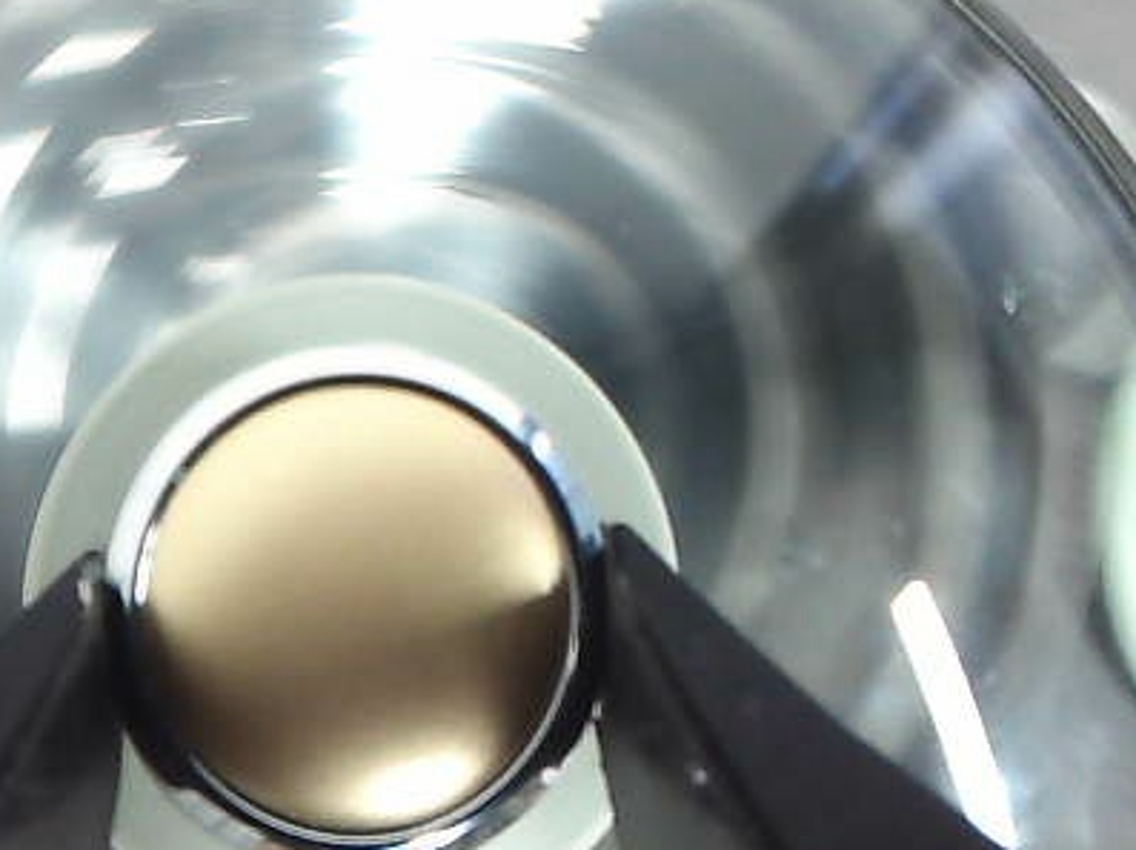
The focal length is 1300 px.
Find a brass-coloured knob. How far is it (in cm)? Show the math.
Pixel: (356, 622)
Opposite edges: (328, 835), (391, 382)
Size in the image = sqrt((391 - 328)^2 + (835 - 382)^2) = 457 px
True size ≈ 4.0 cm
Distance = focal length * true size / size in the image = 1300 * 4.0 / 457 = 11.4 cm
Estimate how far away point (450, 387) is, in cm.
11.9
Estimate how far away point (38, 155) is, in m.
0.215
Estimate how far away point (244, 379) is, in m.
0.120
